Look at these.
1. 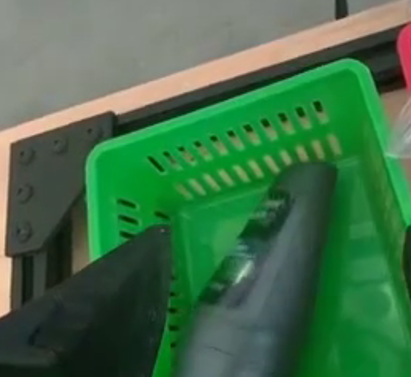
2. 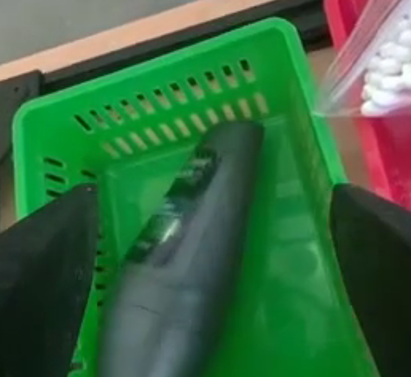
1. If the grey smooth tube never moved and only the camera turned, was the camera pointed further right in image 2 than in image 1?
yes
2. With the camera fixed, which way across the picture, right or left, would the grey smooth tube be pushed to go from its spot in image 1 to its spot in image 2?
left
